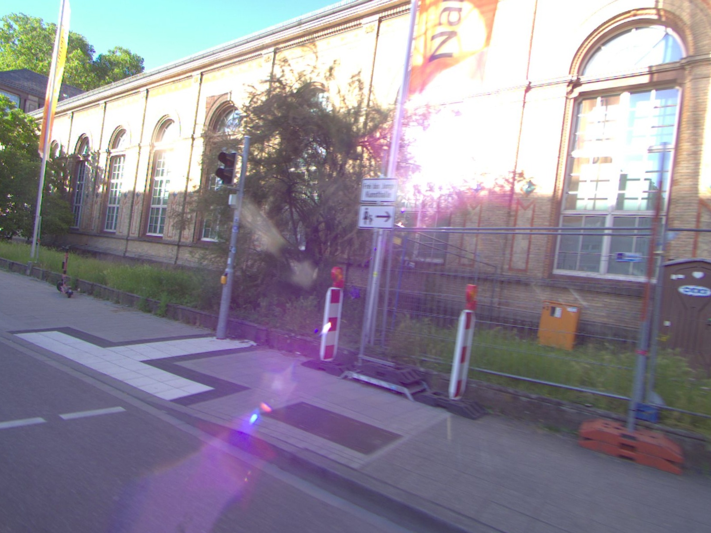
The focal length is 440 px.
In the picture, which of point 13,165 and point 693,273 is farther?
point 13,165

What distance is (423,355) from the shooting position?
6304 mm

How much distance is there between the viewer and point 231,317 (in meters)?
8.22

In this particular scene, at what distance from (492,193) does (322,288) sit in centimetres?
513

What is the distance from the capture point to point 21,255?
1685cm

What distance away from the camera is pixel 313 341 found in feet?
22.5

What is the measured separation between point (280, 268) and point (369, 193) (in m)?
3.77

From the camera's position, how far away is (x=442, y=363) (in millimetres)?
5940

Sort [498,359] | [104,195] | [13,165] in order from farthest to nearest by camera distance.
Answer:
[104,195], [13,165], [498,359]

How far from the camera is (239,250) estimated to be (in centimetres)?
817

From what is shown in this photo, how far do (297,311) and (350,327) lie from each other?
3.57 feet

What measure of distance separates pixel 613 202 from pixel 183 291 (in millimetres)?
10039

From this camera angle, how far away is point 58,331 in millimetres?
7347

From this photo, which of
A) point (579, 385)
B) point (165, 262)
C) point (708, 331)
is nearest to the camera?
point (579, 385)

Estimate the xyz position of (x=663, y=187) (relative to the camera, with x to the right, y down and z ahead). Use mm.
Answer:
(2981, -731, 4264)

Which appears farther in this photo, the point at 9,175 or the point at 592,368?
the point at 9,175

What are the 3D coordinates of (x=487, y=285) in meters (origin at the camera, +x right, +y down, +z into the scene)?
(3.32, 0.47, 11.04)

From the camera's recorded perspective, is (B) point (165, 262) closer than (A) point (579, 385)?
No

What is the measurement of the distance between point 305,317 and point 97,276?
24.5 ft

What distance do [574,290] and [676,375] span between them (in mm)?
5090

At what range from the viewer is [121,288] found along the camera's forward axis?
1094cm

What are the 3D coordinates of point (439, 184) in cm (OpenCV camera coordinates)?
(154, -144, 810)

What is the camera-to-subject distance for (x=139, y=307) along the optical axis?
9.92 metres
